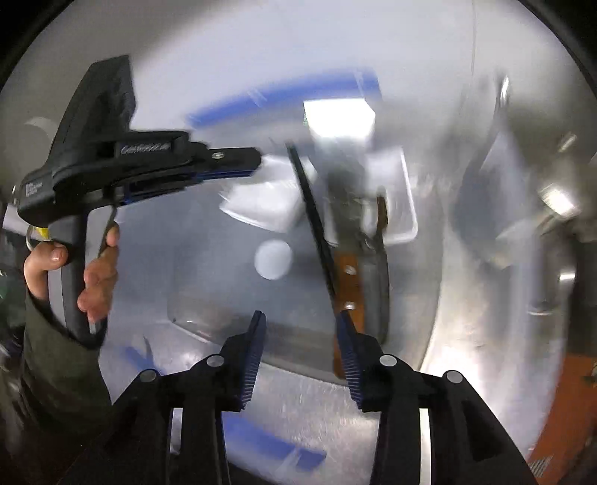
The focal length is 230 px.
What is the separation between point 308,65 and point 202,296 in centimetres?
31.9

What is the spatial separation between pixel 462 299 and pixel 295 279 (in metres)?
0.178

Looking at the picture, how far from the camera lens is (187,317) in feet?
0.941

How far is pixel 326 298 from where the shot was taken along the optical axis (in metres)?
0.228

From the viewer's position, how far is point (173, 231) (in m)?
0.357

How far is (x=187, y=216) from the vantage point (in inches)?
13.90

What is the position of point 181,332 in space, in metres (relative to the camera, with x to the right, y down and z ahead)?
(-0.167, 0.115, 0.283)

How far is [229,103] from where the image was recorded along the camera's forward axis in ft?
0.867

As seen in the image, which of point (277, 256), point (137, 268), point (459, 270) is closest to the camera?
point (459, 270)

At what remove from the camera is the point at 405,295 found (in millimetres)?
203

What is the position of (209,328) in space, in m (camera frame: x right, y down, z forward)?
(-0.115, 0.098, 0.269)

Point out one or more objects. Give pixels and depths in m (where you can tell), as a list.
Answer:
- black stick [313, 220]
- clear plastic container [407, 224]
- wooden-handled knife [349, 276]
- metal counter [299, 403]: 0.203 m

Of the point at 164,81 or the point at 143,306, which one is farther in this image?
the point at 143,306

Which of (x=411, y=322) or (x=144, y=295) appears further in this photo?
(x=144, y=295)

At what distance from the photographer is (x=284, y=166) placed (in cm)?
24.8

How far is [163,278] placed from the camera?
32.9cm

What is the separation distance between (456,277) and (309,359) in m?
0.171

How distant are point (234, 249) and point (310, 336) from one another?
0.485ft
